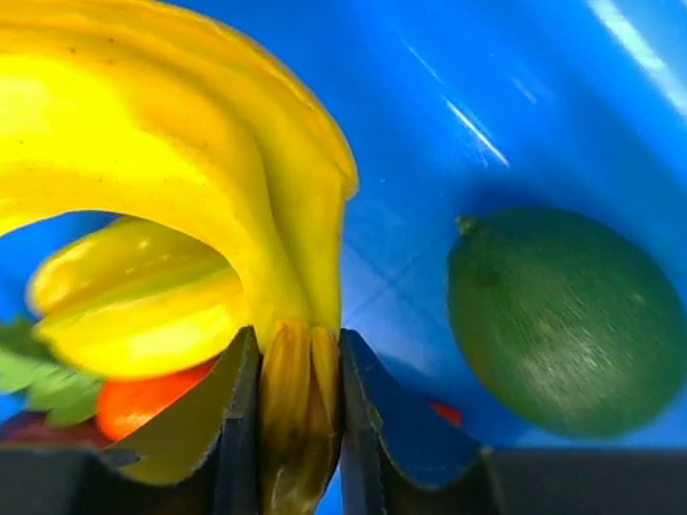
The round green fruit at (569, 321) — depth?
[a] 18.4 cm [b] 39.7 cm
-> [a]
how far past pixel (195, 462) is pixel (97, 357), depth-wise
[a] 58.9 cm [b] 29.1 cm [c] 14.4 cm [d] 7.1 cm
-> [c]
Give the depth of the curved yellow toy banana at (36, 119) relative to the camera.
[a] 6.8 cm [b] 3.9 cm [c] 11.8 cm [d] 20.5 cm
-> [c]
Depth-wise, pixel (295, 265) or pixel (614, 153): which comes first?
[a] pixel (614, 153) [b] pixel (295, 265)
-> [b]
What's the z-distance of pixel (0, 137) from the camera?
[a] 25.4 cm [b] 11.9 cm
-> [b]
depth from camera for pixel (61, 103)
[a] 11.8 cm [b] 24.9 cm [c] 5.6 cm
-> [a]
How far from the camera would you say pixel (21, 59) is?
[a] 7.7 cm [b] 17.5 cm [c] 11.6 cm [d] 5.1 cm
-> [c]
